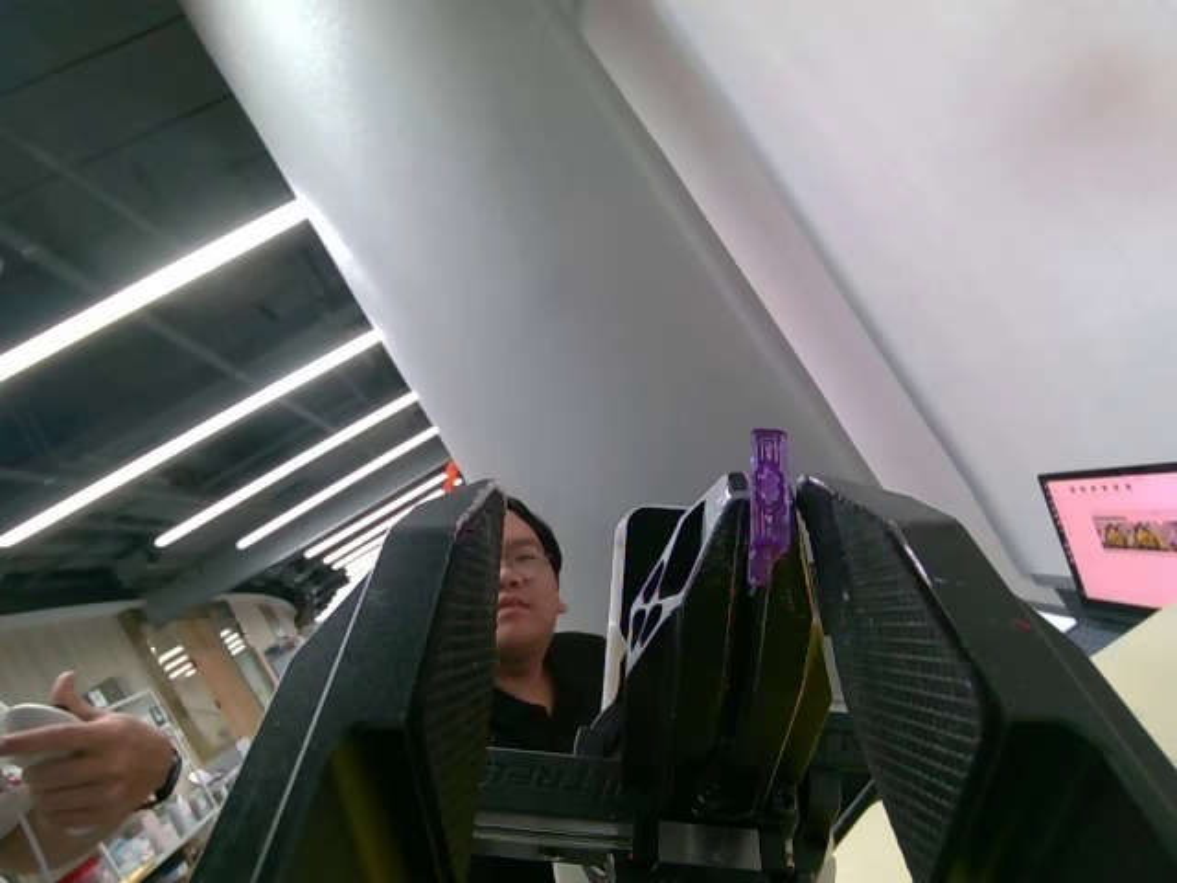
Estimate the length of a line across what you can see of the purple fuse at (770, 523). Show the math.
Actual span: about 2.0 cm
Endpoints: (769, 580), (772, 431)
Apparent span = sqrt((772 - 769)^2 + (580 - 431)^2) = 149 px
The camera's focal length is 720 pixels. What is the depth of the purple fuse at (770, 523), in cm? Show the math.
Depth = focal length * actual span / apparent span = 720 * 2.0 / 149 = 9.7 cm
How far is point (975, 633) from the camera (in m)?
0.063
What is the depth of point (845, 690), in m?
0.086
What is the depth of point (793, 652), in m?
0.096
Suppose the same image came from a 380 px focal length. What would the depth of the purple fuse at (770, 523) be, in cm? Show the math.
Depth = focal length * actual span / apparent span = 380 * 2.0 / 149 = 5.1 cm
